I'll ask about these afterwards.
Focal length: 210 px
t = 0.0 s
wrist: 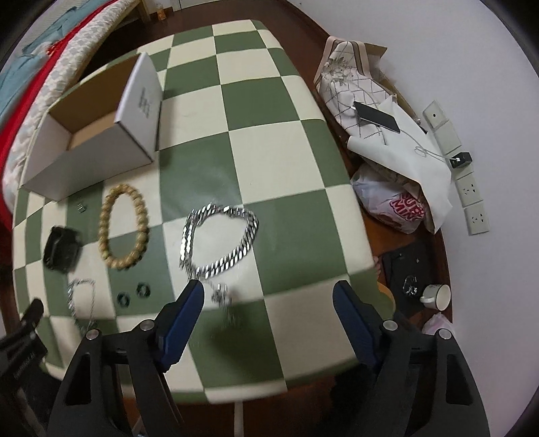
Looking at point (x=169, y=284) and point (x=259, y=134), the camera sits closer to point (x=169, y=284).
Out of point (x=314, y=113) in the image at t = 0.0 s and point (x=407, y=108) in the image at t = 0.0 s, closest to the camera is point (x=314, y=113) in the image at t = 0.0 s.
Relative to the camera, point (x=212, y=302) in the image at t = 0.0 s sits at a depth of 15.7 centimeters.
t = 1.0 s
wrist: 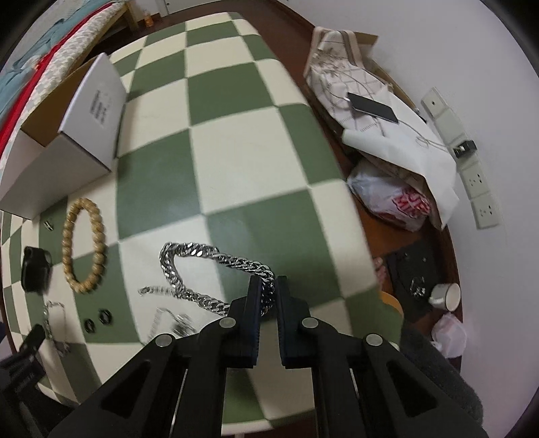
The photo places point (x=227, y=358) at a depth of 6.0 centimeters.
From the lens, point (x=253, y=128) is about 14.8 centimeters away.
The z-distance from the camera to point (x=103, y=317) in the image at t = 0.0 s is 14.7 centimeters.
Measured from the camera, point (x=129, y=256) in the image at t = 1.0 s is 12.8 centimeters away.
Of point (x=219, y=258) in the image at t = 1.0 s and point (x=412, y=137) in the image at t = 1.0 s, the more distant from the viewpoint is point (x=412, y=137) in the image at t = 1.0 s.
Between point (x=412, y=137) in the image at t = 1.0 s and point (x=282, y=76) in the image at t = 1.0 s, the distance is 43.2 centimeters.
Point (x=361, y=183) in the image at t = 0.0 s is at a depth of 58.0 centimeters.
